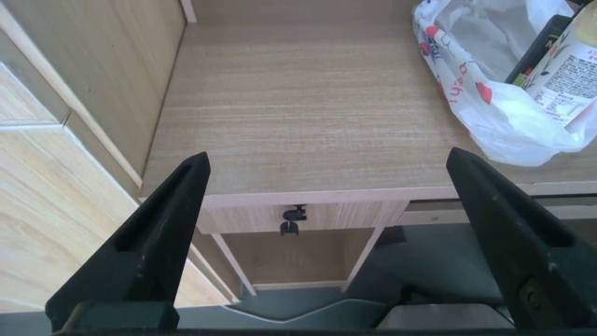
- the bag located at 485,103 depth (from camera): 0.321 m
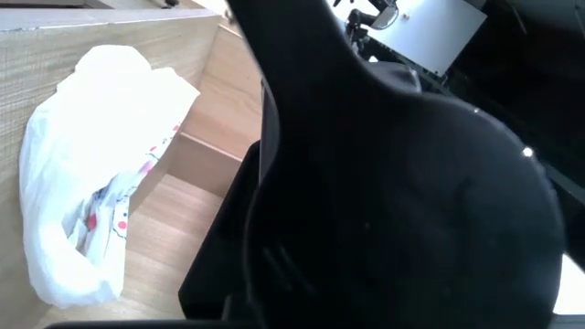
- the point at 151,107 depth (from camera): 0.307 m
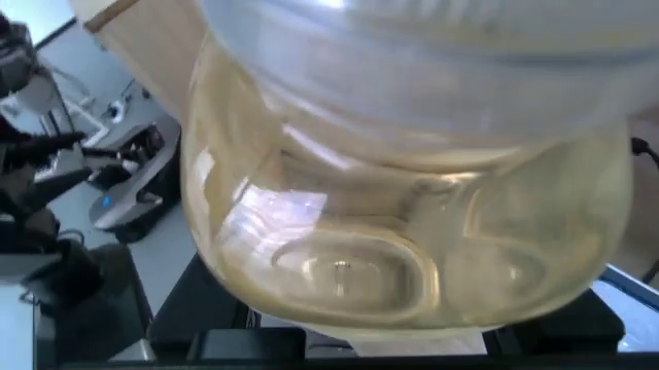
- the point at 160,71 depth (from camera): 0.602 m
